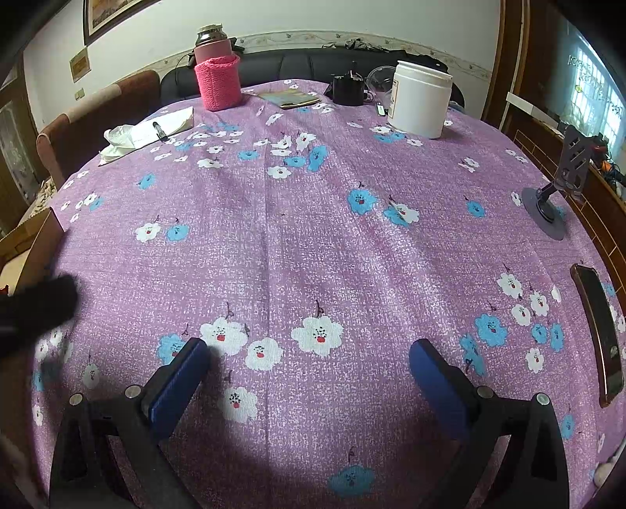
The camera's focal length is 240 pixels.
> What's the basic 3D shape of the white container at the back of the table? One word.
Cylinder
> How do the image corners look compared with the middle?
The corners are noticeably darker than the middle.
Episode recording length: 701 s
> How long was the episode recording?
The episode recording was 701 s long.
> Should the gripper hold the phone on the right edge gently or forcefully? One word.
Gently
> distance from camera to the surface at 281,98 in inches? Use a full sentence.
The surface at 281,98 has a depth from the camera of 13.6 inches.
